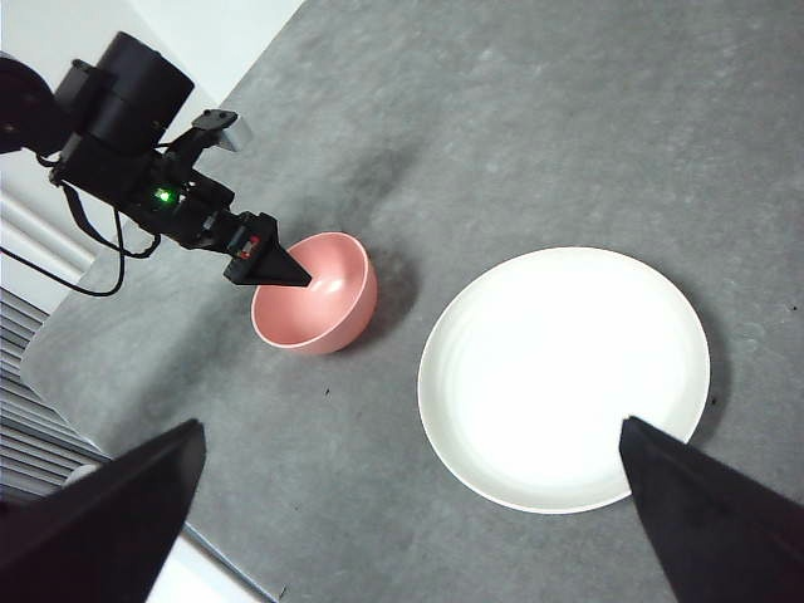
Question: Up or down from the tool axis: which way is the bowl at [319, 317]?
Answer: Down

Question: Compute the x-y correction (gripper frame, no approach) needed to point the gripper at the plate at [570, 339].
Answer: Right: 4.6 inches and down: 4.2 inches

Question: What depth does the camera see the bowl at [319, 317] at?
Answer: Approximately 21.1 inches

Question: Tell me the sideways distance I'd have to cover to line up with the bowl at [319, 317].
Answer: Left: 3.4 inches

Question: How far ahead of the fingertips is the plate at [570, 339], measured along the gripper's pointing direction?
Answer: Approximately 10.9 inches

